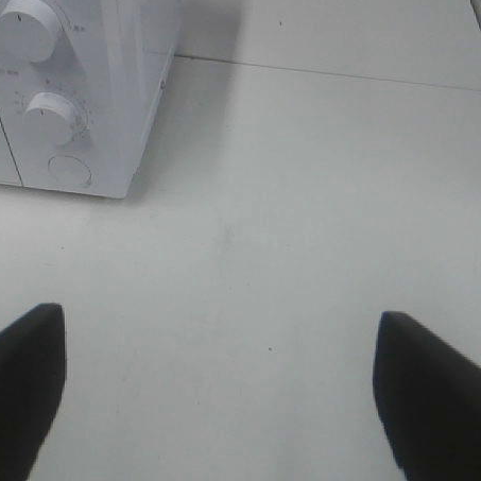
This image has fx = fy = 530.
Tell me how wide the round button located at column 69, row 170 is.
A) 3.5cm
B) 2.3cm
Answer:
A) 3.5cm
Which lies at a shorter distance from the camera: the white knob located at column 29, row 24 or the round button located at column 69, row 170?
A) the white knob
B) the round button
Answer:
A) the white knob
